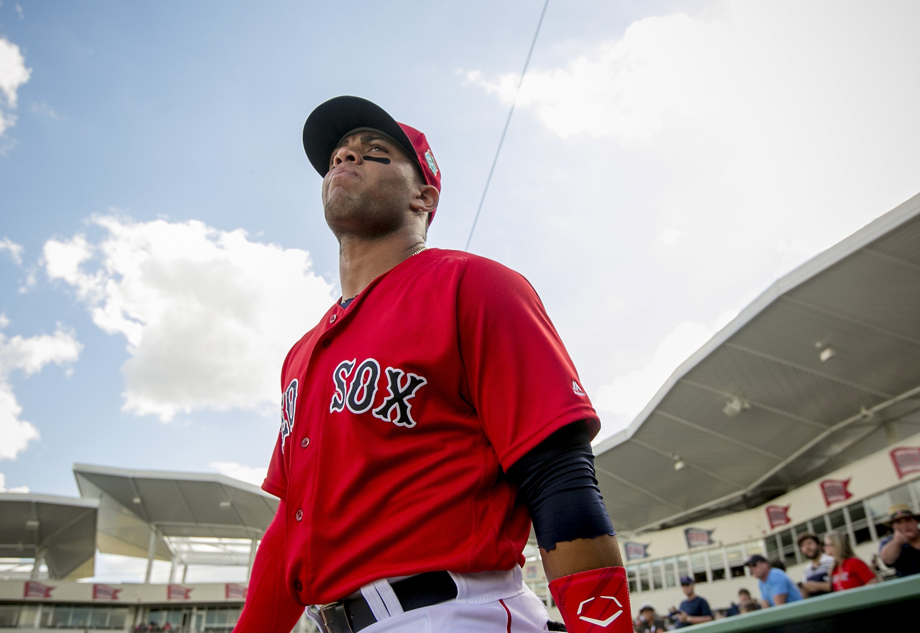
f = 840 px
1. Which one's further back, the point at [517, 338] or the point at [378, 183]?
point at [378, 183]
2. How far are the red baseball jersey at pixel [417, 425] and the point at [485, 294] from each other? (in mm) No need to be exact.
214
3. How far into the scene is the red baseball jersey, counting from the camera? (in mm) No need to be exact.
1187
